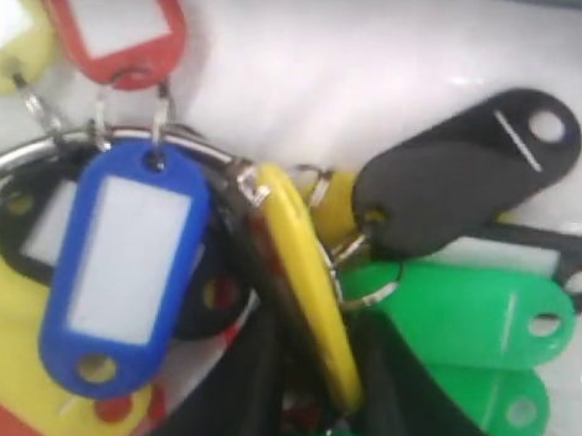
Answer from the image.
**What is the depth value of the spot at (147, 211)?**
10.0 centimetres

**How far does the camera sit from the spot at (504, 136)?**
11.4 centimetres

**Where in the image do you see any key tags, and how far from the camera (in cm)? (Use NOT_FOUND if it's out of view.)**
(124, 261), 10.0 centimetres

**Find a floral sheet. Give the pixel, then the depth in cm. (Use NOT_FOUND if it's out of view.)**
NOT_FOUND

